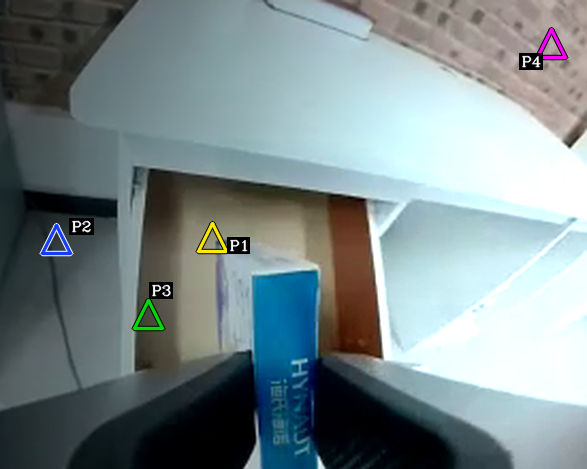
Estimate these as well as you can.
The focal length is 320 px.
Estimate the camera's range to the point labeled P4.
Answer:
Around 91.8 centimetres.
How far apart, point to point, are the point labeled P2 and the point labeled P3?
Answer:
Around 76.1 centimetres.
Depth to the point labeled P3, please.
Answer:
Around 38.9 centimetres.
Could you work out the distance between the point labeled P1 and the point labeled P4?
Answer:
Around 140.5 centimetres.
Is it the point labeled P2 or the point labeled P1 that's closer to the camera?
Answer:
The point labeled P1.
